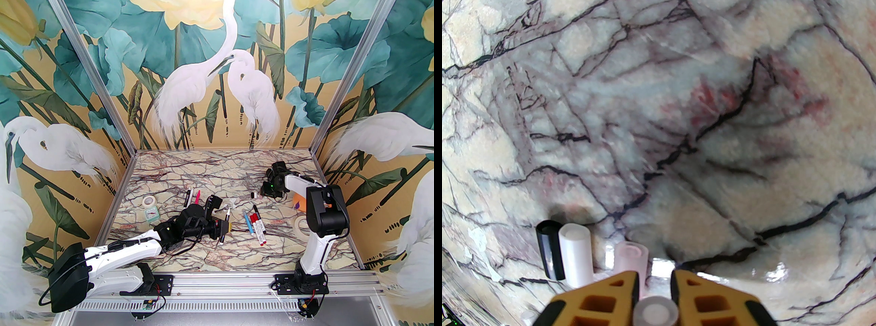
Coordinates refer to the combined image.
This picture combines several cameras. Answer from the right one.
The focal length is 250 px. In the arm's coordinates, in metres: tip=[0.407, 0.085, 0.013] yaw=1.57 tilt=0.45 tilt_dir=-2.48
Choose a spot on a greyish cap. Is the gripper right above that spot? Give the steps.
Greyish cap: pixel (655, 311)
Spot straight below the gripper: (670, 247)
Gap right in the image ≈ 0.006 m (as if seen from straight overhead; perspective puts the point's pixel left of the landing spot)
Gap up in the image ≈ 0.003 m
Image right, in the arm's axes = (cos(yaw), sin(yaw)) = (cos(1.57), sin(1.57)) = (0.001, 1.000)
Image up, in the arm's axes = (-sin(yaw), cos(yaw)) = (-1.000, 0.001)
Move = gap right · image right + gap up · image up = 0.006 · (0.001, 1.000) + 0.003 · (-1.000, 0.001) = (-0.003, 0.006) m
New position = tip + move = (0.407, 0.085) + (-0.003, 0.006) = (0.404, 0.091) m
Distance to move = √((-0.003)² + 0.006²) = 0.007 m
Lined up (within 0.02 m)? 0.007 < 0.02, so yes
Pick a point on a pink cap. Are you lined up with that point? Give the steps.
Pink cap: pixel (630, 256)
Spot straight below the gripper: (670, 247)
Gap right in the image ≈ -0.016 m
Gap up in the image ≈ -0.003 m
Image right, in the arm's axes = (cos(yaw), sin(yaw)) = (cos(1.57), sin(1.57)) = (0.001, 1.000)
Image up, in the arm's axes = (-sin(yaw), cos(yaw)) = (-1.000, 0.001)
Move = gap right · image right + gap up · image up = -0.016 · (0.001, 1.000) + (-0.003) · (-1.000, 0.001) = (0.003, -0.016) m
New position = tip + move = (0.407, 0.085) + (0.003, -0.016) = (0.410, 0.069) m
Distance to move = √(0.003² + (-0.016)²) = 0.016 m
Lined up (within 0.02 m)? 0.016 < 0.02, so yes
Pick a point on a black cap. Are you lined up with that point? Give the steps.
Black cap: pixel (551, 250)
Spot straight below the gripper: (670, 247)
Gap right in the image ≈ -0.058 m
Gap up in the image ≈ -0.009 m
Image right, in the arm's axes = (cos(yaw), sin(yaw)) = (cos(1.57), sin(1.57)) = (0.001, 1.000)
Image up, in the arm's axes = (-sin(yaw), cos(yaw)) = (-1.000, 0.001)
Move = gap right · image right + gap up · image up = -0.058 · (0.001, 1.000) + (-0.009) · (-1.000, 0.001) = (0.009, -0.058) m
New position = tip + move = (0.407, 0.085) + (0.009, -0.058) = (0.416, 0.027) m
Distance to move = √(0.009² + (-0.058)²) = 0.059 m
Lined up (within 0.02 m)? 0.059 ≥ 0.02, so no
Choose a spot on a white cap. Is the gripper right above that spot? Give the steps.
White cap: pixel (576, 253)
Spot straight below the gripper: (670, 247)
Gap right in the image ≈ -0.041 m
Gap up in the image ≈ -0.006 m
Image right, in the arm's axes = (cos(yaw), sin(yaw)) = (cos(1.57), sin(1.57)) = (0.001, 1.000)
Image up, in the arm's axes = (-sin(yaw), cos(yaw)) = (-1.000, 0.001)
Move = gap right · image right + gap up · image up = -0.041 · (0.001, 1.000) + (-0.006) · (-1.000, 0.001) = (0.006, -0.041) m
New position = tip + move = (0.407, 0.085) + (0.006, -0.041) = (0.413, 0.044) m
Distance to move = √(0.006² + (-0.041)²) = 0.041 m
Lined up (within 0.02 m)? 0.041 ≥ 0.02, so no
